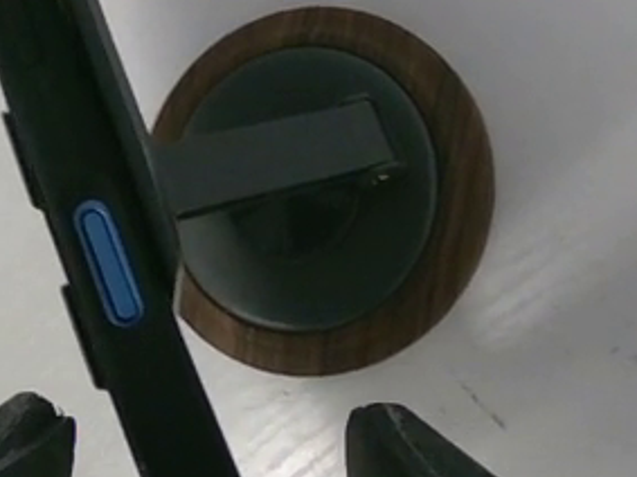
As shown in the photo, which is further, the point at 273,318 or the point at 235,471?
the point at 273,318

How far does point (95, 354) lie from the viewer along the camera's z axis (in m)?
0.136

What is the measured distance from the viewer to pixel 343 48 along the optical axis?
250 mm

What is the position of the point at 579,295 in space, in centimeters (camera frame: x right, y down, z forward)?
(6.0, 1.4, 23.4)

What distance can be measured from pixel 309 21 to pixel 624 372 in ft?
0.379

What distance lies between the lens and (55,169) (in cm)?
13.8

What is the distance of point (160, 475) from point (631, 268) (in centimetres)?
13.8

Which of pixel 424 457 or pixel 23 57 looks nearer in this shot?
pixel 424 457

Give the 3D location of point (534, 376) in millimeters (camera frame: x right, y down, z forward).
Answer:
(51, 33, 236)

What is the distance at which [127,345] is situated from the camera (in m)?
0.134

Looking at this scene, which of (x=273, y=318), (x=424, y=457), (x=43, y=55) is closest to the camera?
(x=424, y=457)

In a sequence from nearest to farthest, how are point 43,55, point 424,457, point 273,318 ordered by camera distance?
point 424,457, point 43,55, point 273,318

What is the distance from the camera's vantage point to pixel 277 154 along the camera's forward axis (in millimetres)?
214

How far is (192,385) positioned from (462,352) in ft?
0.390

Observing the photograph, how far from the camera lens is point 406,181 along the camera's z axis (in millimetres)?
237

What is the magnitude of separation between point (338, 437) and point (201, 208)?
82 mm

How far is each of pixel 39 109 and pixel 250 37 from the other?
0.413ft

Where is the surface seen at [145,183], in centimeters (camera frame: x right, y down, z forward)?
(-2.5, -0.8, 13.6)

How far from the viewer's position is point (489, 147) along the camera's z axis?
24.2cm

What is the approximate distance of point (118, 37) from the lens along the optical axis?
0.910 ft

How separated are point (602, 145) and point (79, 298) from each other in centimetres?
14.4

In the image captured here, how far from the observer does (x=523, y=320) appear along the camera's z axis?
238 millimetres
